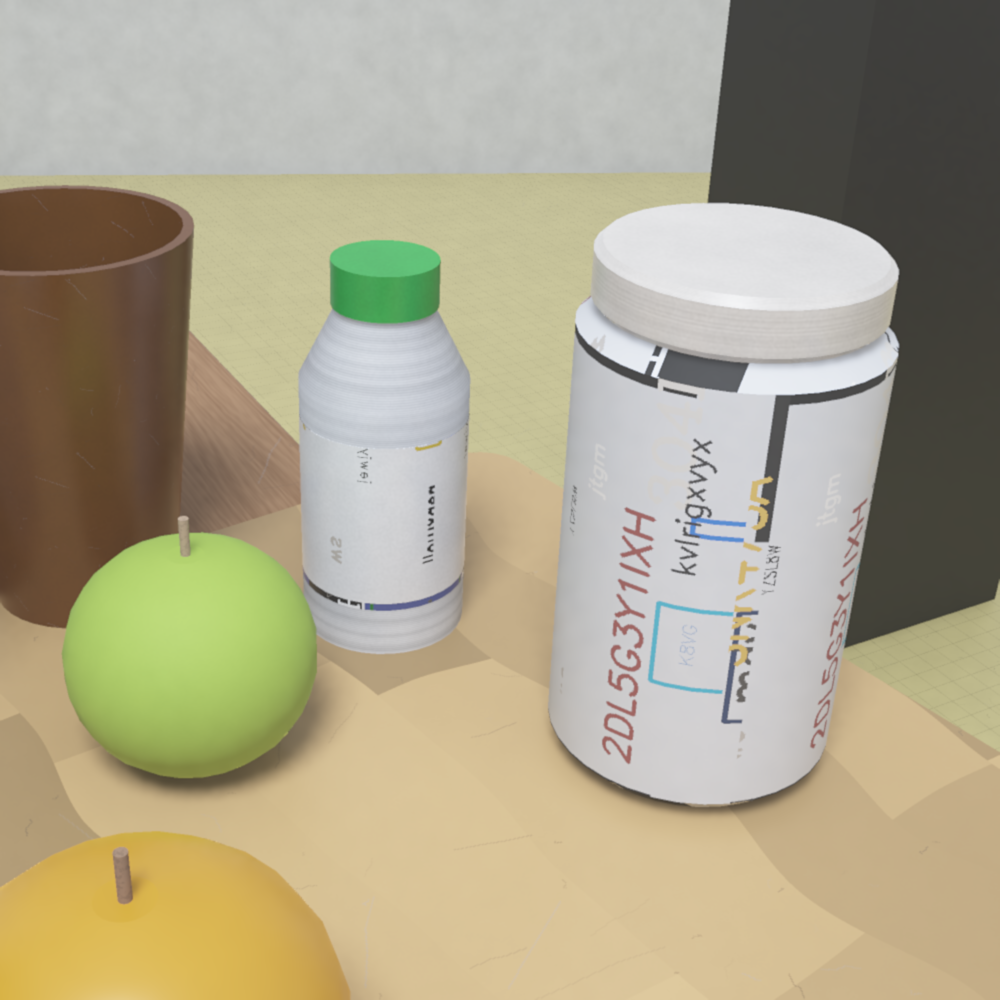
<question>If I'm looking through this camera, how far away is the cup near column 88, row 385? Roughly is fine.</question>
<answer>39 cm</answer>
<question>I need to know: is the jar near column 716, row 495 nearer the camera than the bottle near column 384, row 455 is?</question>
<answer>Yes</answer>
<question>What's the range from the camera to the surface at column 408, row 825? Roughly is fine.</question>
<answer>37 cm</answer>
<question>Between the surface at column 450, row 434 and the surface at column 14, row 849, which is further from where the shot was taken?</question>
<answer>The surface at column 450, row 434</answer>
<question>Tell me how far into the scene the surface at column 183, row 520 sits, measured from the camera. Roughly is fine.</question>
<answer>36 cm</answer>
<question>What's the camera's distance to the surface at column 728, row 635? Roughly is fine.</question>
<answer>35 cm</answer>
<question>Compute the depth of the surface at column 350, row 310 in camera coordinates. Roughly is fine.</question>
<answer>39 cm</answer>
